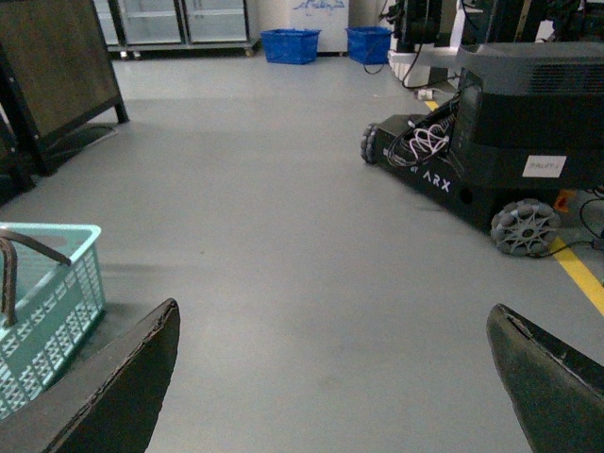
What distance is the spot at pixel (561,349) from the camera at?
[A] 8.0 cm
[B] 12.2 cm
[A] 8.0 cm
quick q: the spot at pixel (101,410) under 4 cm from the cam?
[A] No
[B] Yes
[A] No
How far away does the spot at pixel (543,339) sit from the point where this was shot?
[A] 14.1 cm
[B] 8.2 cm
[B] 8.2 cm
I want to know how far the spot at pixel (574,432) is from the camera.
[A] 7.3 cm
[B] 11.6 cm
[A] 7.3 cm
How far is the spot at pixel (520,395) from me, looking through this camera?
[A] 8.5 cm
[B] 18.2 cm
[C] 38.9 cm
[A] 8.5 cm
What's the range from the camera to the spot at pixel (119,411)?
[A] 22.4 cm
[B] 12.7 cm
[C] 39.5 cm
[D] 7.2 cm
[D] 7.2 cm
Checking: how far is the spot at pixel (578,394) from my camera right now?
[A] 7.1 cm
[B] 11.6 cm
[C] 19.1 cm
[A] 7.1 cm
